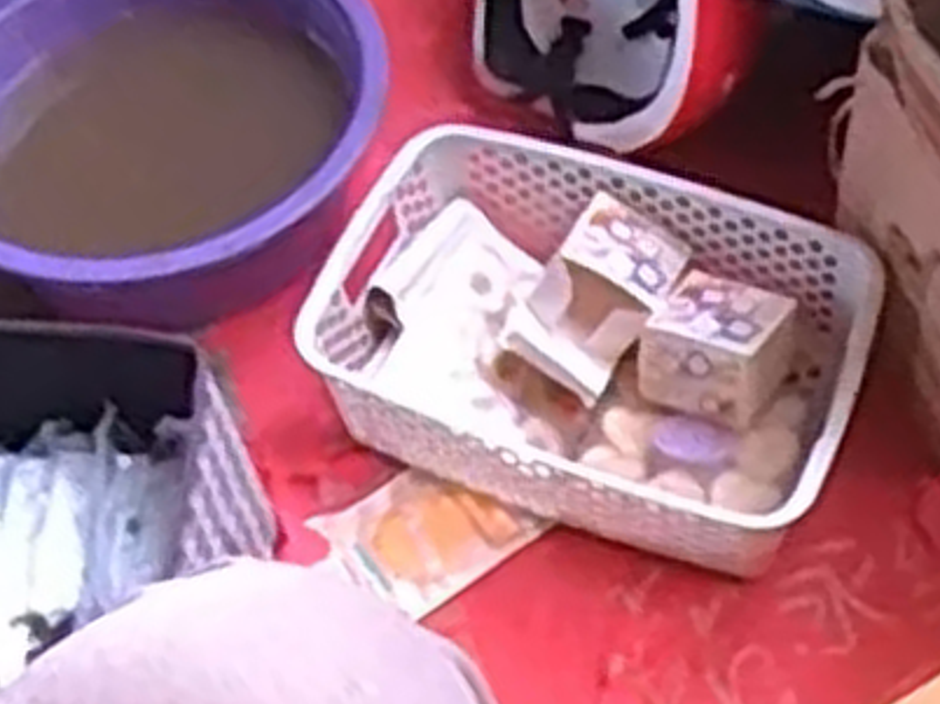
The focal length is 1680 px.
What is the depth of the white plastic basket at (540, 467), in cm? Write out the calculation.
Endpoints: (325, 257), (846, 430)
Physical size ≈ 31.2 cm
Size in pixels = √((846 - 325)² + (430 - 257)²) = 549 px
Distance from the camera = focal length × physical size / size in pixels = 1680 × 31.2 / 549 = 95.5 cm
